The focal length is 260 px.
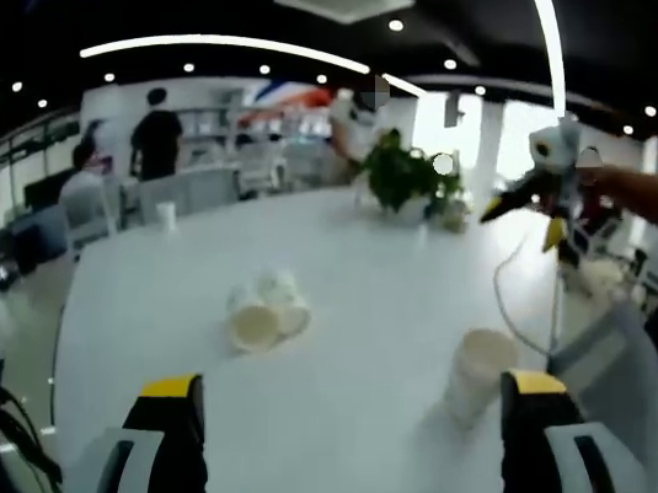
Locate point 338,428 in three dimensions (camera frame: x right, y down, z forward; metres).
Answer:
(0.008, 0.195, 0.233)

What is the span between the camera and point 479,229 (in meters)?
0.93

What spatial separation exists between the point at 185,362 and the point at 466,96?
6092mm

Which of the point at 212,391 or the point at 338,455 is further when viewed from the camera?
the point at 212,391

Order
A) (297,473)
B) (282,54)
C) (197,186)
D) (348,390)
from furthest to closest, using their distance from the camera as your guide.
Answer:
(282,54) → (197,186) → (348,390) → (297,473)

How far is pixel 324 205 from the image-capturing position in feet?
3.62

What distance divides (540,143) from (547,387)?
1.091 ft

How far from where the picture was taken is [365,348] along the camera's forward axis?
354mm

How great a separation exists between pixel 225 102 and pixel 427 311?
5294 mm

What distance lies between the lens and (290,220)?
0.90 metres

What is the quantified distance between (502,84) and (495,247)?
4.44 meters

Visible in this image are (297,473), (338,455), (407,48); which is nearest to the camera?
(297,473)

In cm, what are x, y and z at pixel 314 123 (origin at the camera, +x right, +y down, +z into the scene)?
(-34.0, -261.4, 514.3)

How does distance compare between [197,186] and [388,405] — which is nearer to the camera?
[388,405]

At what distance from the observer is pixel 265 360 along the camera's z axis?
324mm

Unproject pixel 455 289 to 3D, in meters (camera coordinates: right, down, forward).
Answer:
(0.268, 0.089, 0.506)

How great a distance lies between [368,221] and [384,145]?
0.903 feet

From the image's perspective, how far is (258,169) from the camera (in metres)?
2.86

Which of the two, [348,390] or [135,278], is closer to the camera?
[348,390]

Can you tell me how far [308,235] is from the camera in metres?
0.77

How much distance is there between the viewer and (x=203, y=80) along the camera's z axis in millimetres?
3801

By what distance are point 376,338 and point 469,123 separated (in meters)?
5.70

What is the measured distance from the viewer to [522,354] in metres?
0.31
